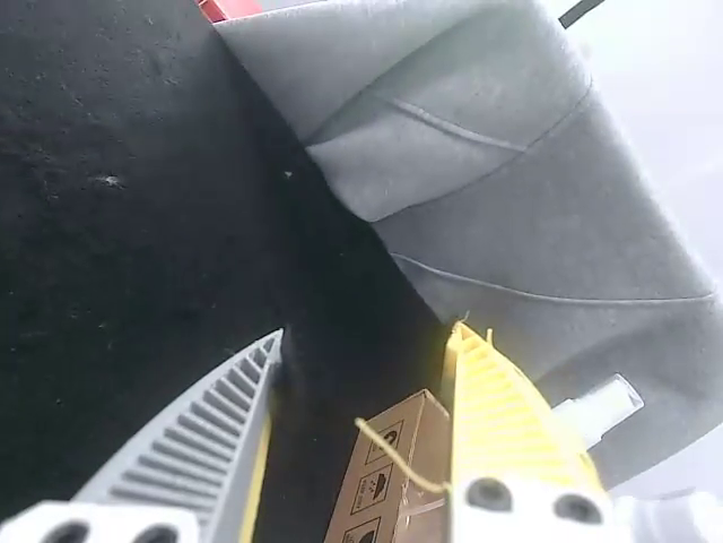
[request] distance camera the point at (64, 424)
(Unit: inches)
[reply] Approximately 7.5 inches.
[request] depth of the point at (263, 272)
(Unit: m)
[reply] Close to 0.323 metres.
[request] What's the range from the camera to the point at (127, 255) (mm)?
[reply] Around 251 millimetres.
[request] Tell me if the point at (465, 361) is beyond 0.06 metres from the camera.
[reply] Yep
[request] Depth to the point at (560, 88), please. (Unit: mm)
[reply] Depth: 339 millimetres.
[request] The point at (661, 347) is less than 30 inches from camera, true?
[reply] Yep
